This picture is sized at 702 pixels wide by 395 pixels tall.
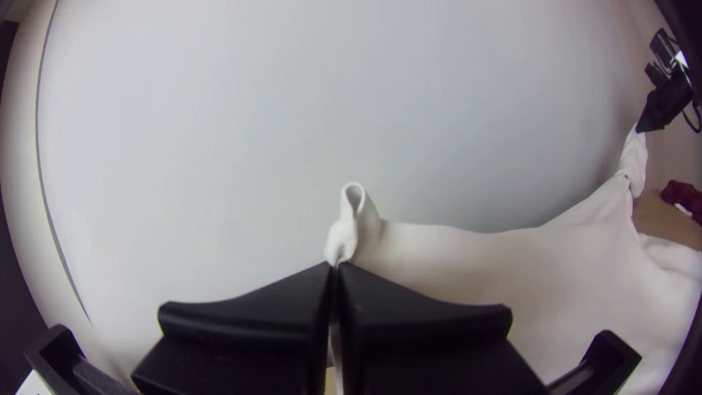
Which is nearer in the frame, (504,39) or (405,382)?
(405,382)

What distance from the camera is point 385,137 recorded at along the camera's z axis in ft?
0.96

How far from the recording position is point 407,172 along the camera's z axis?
0.30m

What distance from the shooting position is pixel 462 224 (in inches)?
12.66

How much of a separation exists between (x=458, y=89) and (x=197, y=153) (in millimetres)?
351

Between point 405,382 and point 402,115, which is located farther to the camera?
point 402,115

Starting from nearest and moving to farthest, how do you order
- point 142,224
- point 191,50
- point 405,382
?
point 405,382
point 191,50
point 142,224

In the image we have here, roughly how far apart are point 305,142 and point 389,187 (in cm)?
11.5

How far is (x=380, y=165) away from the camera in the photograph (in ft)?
0.98

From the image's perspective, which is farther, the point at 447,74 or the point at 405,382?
the point at 447,74

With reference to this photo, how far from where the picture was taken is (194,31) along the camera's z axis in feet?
0.82

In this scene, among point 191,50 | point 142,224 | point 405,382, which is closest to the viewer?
point 405,382

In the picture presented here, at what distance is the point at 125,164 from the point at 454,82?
48.5cm

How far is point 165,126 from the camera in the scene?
276 mm

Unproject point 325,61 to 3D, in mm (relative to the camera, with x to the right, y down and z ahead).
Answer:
(-9, -171, 272)

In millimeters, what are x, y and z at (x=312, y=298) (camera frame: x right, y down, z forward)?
(-5, 25, 63)

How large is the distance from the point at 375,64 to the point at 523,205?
31.4 cm

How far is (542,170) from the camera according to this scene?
0.32m

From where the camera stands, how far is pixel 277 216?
1.004ft

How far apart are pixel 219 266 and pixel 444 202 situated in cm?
31.8

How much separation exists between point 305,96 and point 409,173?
0.16 m

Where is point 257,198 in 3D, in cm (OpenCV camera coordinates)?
(-9.4, -0.5, 30.1)

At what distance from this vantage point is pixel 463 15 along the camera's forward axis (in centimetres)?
25.8
